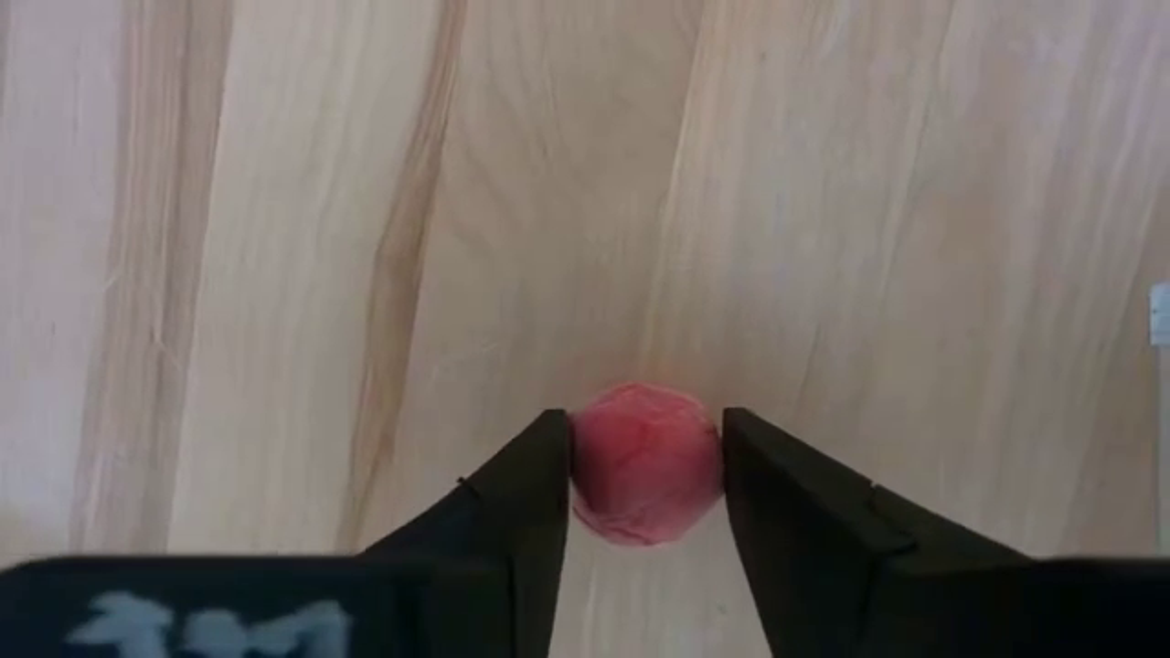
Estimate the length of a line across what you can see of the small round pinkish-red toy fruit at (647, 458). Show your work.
True size ≈ 2.9 cm
Endpoints: (647, 386), (647, 545)
Apparent size = 545 - 386 = 159 px
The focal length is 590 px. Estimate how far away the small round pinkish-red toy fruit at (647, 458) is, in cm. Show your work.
Distance from the camera = focal length × true size / apparent size = 590 × 2.9 / 159 = 10.8 cm
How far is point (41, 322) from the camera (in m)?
0.127
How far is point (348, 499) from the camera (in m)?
0.127
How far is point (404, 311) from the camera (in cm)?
12.3
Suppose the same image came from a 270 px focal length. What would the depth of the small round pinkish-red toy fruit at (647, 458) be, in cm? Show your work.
Distance from the camera = focal length × true size / apparent size = 270 × 2.9 / 159 = 4.9 cm
